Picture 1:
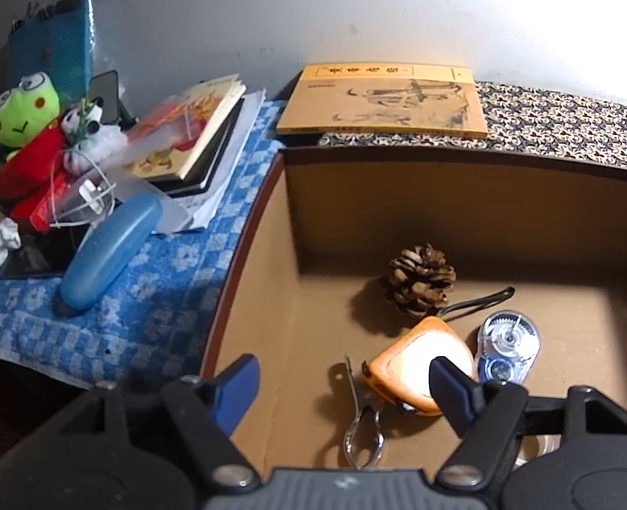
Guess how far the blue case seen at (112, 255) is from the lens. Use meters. About 0.35 m.
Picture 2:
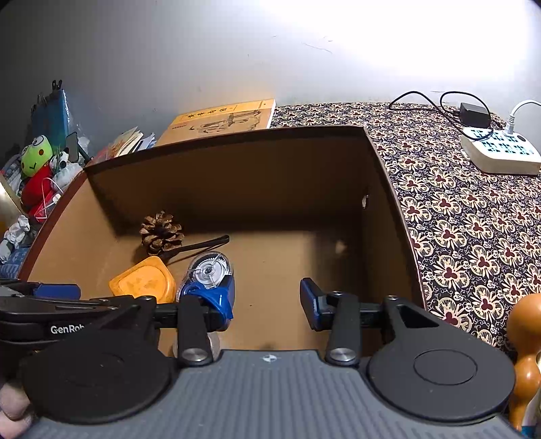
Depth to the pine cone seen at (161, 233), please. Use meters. About 0.25 m.
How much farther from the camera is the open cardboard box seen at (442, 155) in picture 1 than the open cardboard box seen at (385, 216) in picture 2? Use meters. 0.08 m.
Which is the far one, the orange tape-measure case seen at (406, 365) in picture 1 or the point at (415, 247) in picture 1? The point at (415, 247) in picture 1.
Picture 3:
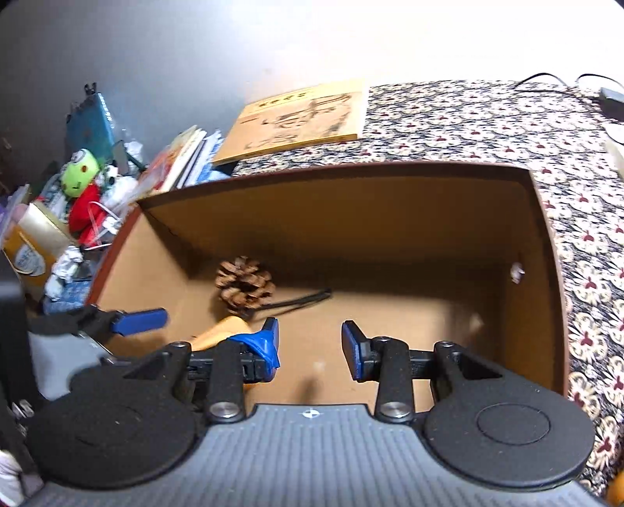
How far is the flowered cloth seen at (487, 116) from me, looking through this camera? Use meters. About 0.31 m.
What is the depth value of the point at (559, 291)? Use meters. About 0.10 m.
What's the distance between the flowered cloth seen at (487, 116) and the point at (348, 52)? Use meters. About 0.25 m.
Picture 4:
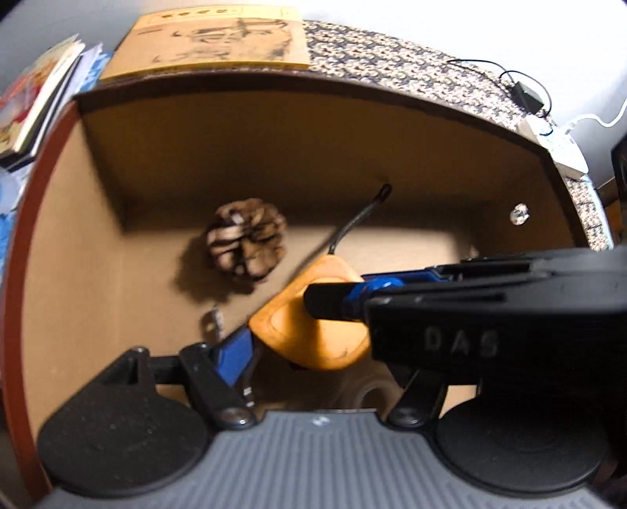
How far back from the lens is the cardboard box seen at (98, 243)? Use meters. About 0.13 m.
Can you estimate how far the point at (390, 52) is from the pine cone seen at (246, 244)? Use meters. About 0.39 m.
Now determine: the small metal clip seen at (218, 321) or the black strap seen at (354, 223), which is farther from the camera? The black strap.
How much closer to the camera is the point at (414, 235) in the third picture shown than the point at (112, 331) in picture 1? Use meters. 0.12 m.
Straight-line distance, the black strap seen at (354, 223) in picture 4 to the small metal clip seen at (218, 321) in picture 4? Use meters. About 0.11 m.
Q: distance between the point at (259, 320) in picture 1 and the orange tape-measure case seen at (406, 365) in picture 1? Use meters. About 0.09 m.
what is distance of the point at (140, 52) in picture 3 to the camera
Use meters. About 0.42 m.
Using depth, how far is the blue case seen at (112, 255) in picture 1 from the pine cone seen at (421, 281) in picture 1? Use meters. About 0.29 m.
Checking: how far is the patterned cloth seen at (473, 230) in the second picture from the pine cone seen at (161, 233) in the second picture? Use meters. About 0.35 m.
